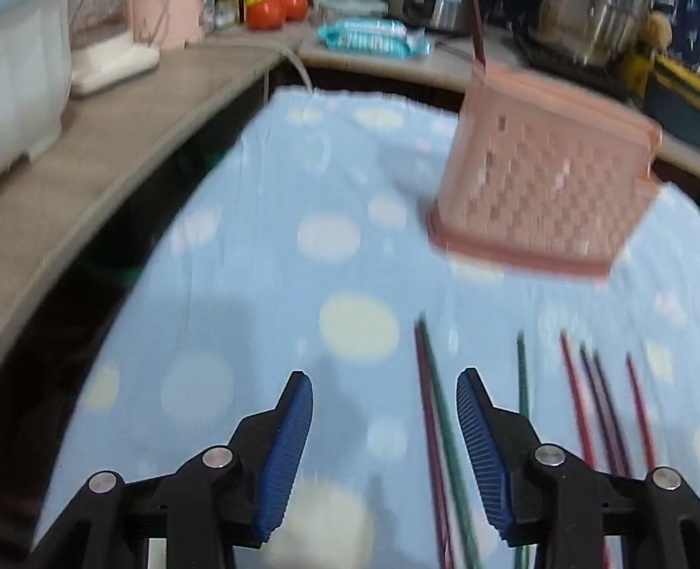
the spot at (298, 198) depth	13.8 inches
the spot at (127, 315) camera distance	10.1 inches
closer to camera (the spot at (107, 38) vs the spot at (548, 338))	the spot at (548, 338)
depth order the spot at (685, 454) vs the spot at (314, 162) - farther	the spot at (314, 162)
